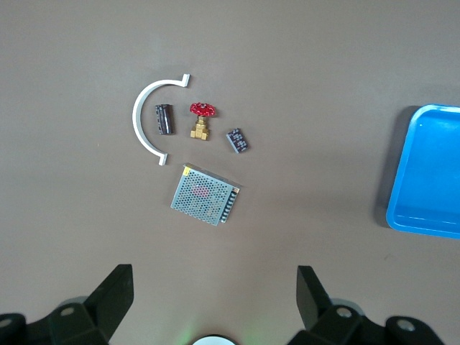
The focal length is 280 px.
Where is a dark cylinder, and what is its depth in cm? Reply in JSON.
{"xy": [165, 121], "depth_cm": 58.0}
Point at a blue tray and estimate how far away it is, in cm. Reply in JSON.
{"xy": [424, 206], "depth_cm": 60.1}
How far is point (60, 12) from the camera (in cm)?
57.4
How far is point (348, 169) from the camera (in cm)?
59.9
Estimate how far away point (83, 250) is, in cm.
68.7
